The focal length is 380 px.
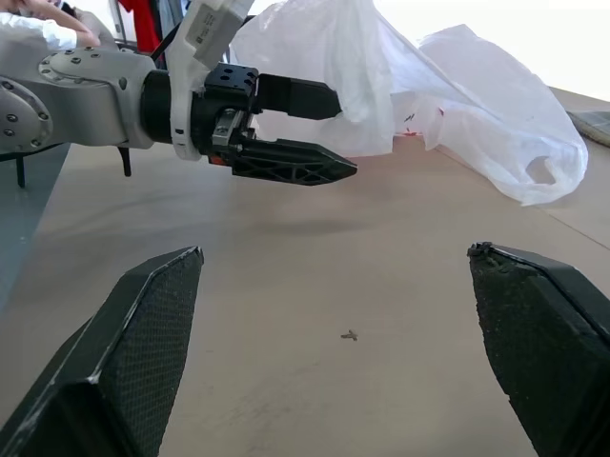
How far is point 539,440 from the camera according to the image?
69 millimetres

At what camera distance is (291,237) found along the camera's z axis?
269 millimetres

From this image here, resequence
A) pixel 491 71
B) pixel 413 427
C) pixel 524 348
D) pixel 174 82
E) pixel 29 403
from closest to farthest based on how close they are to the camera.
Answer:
pixel 29 403 → pixel 524 348 → pixel 413 427 → pixel 174 82 → pixel 491 71

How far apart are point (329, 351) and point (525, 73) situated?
31.6 centimetres

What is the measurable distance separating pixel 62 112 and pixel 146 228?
0.096 m

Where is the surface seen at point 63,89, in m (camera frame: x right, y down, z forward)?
(-0.132, -0.078, 0.208)

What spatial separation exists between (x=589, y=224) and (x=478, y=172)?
0.104 m

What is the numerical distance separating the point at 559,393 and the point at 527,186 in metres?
0.303

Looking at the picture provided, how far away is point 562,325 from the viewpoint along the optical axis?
0.063 m

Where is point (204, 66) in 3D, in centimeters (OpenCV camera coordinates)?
(-5.5, -9.4, 21.6)

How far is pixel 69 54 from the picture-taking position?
0.740ft

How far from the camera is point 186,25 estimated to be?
0.658 feet

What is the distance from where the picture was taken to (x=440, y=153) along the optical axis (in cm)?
40.9

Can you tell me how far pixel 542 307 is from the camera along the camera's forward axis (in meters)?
0.068

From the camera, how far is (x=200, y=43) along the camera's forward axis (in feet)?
0.672

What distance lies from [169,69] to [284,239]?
0.425 ft

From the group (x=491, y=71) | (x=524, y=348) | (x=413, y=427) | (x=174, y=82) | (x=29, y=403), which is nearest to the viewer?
(x=29, y=403)

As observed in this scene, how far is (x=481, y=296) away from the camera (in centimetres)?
9.2

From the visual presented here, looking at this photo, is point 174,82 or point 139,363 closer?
point 139,363

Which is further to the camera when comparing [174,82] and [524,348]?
[174,82]

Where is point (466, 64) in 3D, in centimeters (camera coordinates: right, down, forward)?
(15.7, -15.6, 35.3)

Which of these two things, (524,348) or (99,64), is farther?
(99,64)

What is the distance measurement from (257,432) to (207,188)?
0.227 m
